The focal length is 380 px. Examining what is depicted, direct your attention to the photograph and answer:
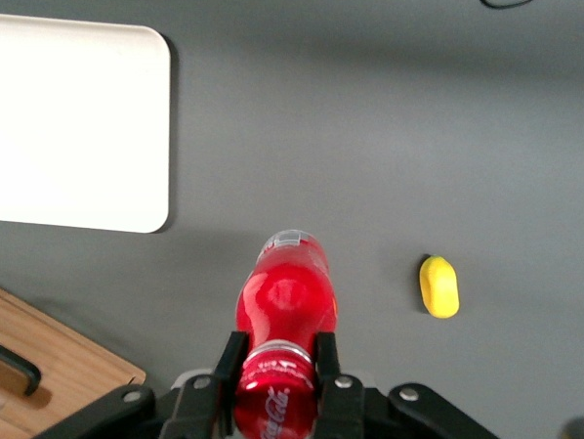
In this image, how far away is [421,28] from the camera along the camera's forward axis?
1.574 feet

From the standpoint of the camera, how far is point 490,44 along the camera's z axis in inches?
18.92

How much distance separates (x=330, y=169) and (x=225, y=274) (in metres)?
0.211

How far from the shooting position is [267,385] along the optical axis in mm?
112

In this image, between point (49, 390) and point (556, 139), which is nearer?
point (49, 390)

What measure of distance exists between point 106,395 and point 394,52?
500mm

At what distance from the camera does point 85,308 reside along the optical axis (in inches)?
22.02

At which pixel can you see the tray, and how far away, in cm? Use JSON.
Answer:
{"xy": [72, 121], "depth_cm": 51.1}

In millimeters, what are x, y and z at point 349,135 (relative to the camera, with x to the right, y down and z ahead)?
(77, -113, 505)

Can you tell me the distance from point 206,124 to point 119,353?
1.205 feet

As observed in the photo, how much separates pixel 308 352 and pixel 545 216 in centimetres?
52.6

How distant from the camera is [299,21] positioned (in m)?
0.482

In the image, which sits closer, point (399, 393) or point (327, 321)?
point (399, 393)

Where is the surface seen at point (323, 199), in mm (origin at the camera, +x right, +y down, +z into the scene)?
(44, -27, 522)

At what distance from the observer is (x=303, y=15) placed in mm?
480

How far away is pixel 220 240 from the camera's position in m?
0.535

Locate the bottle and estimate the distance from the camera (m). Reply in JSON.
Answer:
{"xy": [284, 300], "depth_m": 0.154}

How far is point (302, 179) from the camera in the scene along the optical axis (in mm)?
517

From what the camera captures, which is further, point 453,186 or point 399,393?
point 453,186
